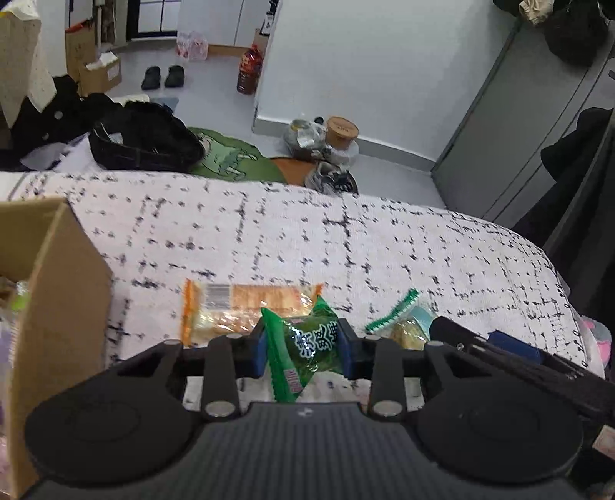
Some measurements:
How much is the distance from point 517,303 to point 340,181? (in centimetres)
71.9
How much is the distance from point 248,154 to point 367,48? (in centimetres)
64.3
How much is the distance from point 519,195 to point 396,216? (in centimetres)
86.3
